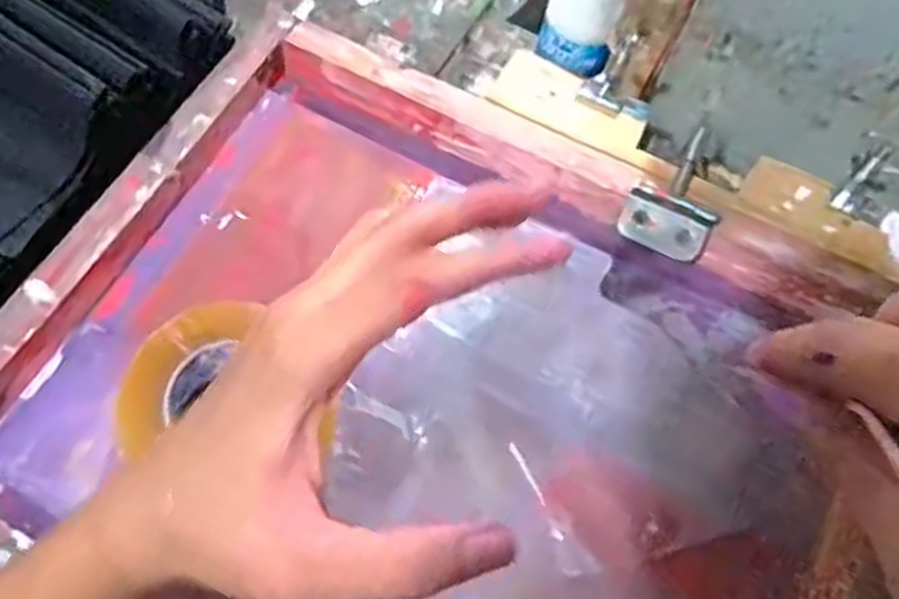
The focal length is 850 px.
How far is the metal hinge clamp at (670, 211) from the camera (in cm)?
62.5
